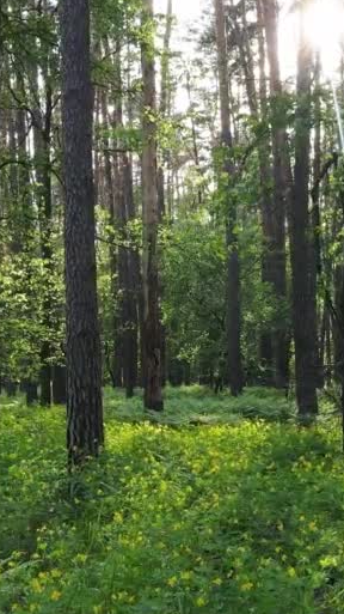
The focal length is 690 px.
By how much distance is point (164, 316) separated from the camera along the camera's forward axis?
2591 centimetres

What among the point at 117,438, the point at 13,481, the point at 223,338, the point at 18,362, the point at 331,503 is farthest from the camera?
the point at 223,338

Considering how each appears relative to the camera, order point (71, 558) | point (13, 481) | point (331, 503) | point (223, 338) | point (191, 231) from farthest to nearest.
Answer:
point (223, 338)
point (191, 231)
point (13, 481)
point (331, 503)
point (71, 558)

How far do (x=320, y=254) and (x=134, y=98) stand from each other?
4952mm

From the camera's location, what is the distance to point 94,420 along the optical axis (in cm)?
788

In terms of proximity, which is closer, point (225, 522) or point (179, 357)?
point (225, 522)

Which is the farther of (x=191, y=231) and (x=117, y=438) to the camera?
(x=191, y=231)

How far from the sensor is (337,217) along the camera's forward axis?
9.30m

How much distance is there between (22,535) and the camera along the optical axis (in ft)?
19.8

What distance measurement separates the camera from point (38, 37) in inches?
457

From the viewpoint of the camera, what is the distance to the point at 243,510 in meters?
5.59

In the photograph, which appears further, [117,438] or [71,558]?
[117,438]

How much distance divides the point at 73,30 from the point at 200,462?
16.8ft

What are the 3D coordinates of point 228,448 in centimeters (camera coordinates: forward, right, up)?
(859, 71, -176)

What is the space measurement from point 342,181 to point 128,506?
171 inches

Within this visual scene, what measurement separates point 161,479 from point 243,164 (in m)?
4.33

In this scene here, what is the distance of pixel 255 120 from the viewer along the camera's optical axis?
28.1ft

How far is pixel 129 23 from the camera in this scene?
12477 millimetres

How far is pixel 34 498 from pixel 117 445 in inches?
77.4

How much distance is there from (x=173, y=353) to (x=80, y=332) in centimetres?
2700

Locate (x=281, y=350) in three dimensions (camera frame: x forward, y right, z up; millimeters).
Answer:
(22971, 3660, -1439)

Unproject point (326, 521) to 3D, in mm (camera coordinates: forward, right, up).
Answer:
(5387, 1212, -1675)

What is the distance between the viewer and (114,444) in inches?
341
